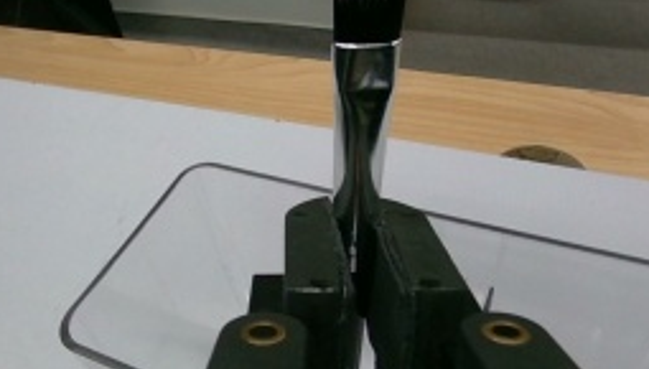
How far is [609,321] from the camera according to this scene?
0.131 meters

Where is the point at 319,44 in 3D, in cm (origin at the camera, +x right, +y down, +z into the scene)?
(-1.5, -37.0, 148.9)

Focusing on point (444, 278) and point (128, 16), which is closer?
point (444, 278)

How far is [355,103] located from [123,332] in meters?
0.084

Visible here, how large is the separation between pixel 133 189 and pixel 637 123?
0.288m

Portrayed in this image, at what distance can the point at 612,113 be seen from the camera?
33.3 centimetres

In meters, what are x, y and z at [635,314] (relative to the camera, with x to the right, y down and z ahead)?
(0.069, 0.029, 0.125)

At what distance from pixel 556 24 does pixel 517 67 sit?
0.224 metres

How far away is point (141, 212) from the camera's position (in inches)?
11.35

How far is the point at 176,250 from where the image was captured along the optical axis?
0.487ft

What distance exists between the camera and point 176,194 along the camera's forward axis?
0.479 ft

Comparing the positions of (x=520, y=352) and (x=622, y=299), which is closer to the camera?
(x=520, y=352)

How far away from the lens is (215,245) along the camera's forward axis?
162 millimetres

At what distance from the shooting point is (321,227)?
0.321 feet

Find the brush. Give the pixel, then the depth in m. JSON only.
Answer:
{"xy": [362, 97], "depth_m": 0.091}

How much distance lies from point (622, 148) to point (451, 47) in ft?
4.046

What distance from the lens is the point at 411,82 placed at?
0.376m

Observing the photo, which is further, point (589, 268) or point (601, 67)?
point (601, 67)
